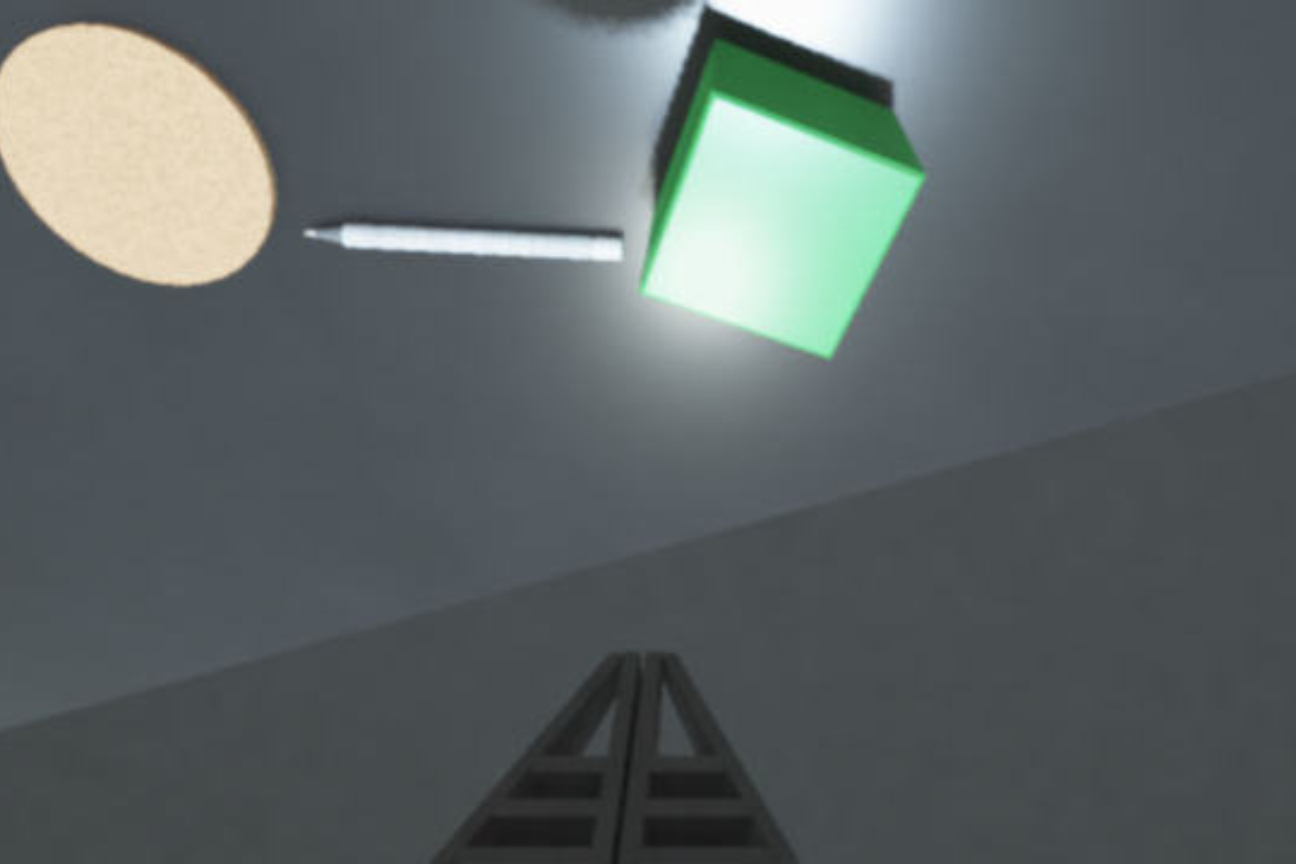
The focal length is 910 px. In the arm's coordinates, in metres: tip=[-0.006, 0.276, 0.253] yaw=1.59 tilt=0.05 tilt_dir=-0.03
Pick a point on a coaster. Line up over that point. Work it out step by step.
Coaster: pixel (133, 152)
Where the gripper would land: (694, 157)
Error right in the image ≈ -0.189 m
Error up in the image ≈ -0.016 m
Image right, in the arm's axes = (cos(yaw), sin(yaw)) = (cos(1.59), sin(1.59)) = (-0.019, 1.000)
Image up, in the arm's axes = (-sin(yaw), cos(yaw)) = (-1.000, -0.019)
Move = error right × image right + error up × image up = -0.189 × (-0.019, 1.000) + (-0.016) × (-1.000, -0.019) = (0.020, -0.189) m
Target = tip + move = (-0.006, 0.276) + (0.020, -0.189) = (0.014, 0.087) m
Length of the move = √(0.020² + (-0.189)²) = 0.190 m
Lined up already (within 0.02 m)? 0.190 ≥ 0.02, so no
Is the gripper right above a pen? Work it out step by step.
Pen: pixel (474, 241)
Where the gripper would land: (694, 157)
Error right in the image ≈ -0.080 m
Error up in the image ≈ -0.047 m
Image right, in the arm's axes = (cos(yaw), sin(yaw)) = (cos(1.59), sin(1.59)) = (-0.019, 1.000)
Image up, in the arm's axes = (-sin(yaw), cos(yaw)) = (-1.000, -0.019)
Move = error right × image right + error up × image up = -0.080 × (-0.019, 1.000) + (-0.047) × (-1.000, -0.019) = (0.049, -0.079) m
Target = tip + move = (-0.006, 0.276) + (0.049, -0.079) = (0.043, 0.197) m
Length of the move = √(0.049² + (-0.079)²) = 0.093 m
Lined up (within 0.02 m)? 0.093 ≥ 0.02, so no
